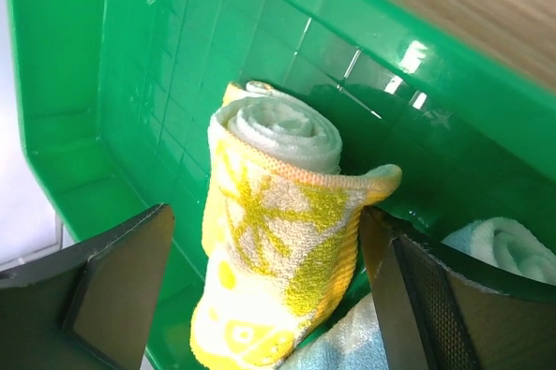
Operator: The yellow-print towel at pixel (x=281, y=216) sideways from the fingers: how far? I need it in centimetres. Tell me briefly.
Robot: Just about 0.6cm to the right.
